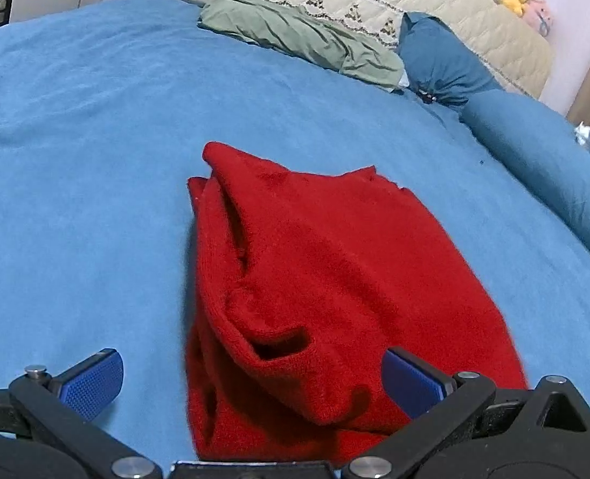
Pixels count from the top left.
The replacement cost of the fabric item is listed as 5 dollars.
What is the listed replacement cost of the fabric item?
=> The listed replacement cost is 5 dollars.
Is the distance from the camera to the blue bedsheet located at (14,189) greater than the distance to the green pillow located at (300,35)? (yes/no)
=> No.
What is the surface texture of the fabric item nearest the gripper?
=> Soft and fuzzy
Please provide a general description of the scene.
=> A crumpled red cloth rests on a bed covered with a blue sheet, in front of a gripper with blue finger pads. Green and blue pillows lie farther back, near a light-coloured padded headboard.
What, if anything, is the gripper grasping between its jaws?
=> Nothing; its jaws are open
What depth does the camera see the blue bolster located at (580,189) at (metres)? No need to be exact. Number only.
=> 0.71
